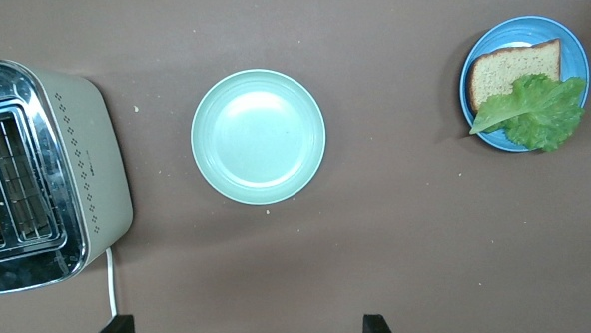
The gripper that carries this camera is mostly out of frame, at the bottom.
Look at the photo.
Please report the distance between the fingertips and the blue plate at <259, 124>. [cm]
44.4 cm

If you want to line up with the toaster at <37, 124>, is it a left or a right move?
left

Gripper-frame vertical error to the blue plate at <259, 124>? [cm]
10.3 cm up

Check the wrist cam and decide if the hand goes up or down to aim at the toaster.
up

